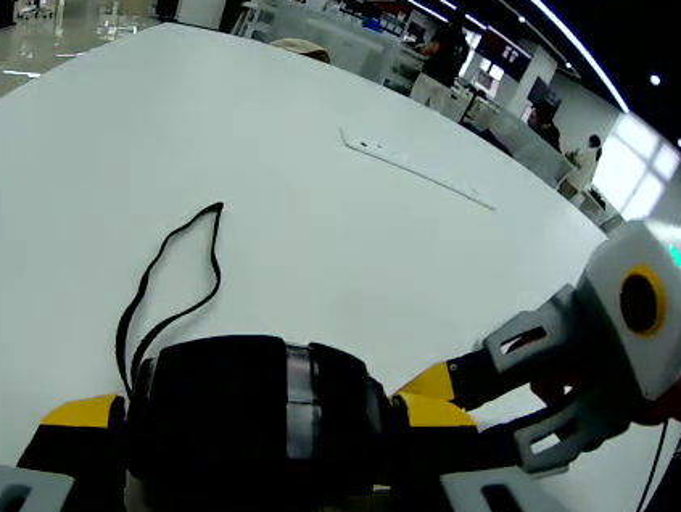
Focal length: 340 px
Input: Relative to the camera, is the spot at pixel 326,49 farther off than the tape measure located at 239,454?
Output: Yes.
Input: Say the depth of the spot at pixel 182,313. [cm] Number only.
Output: 16.5
Input: Determine the distance from the tape measure located at 239,454 to the spot at pixel 485,168. [cm] Number only.
Output: 81.9
Input: Estimate depth: the spot at pixel 427,70. [cm] Number only.
Output: 254.8
